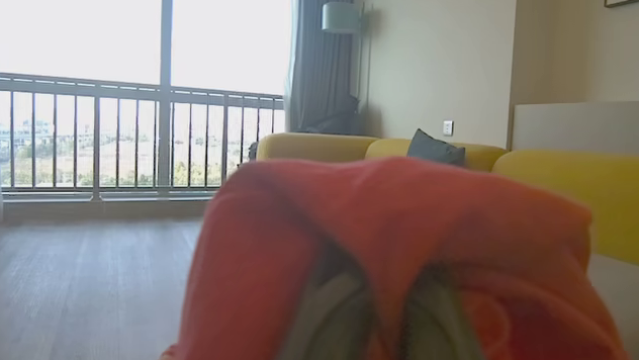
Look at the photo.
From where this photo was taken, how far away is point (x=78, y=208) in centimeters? 338
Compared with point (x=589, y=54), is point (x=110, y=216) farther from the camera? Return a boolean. true
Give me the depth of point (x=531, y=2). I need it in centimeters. 225
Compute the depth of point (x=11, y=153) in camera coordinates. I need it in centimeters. 332
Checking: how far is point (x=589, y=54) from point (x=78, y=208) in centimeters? 312
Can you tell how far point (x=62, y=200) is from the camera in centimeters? 338
